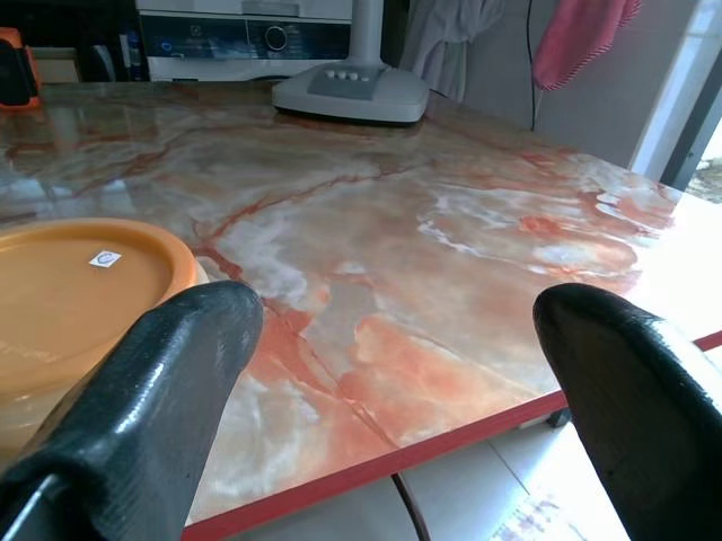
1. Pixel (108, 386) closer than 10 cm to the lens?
yes
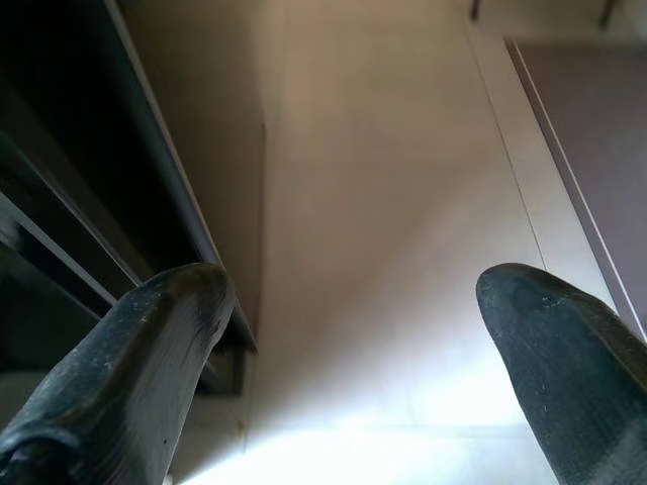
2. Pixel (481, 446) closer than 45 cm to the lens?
no
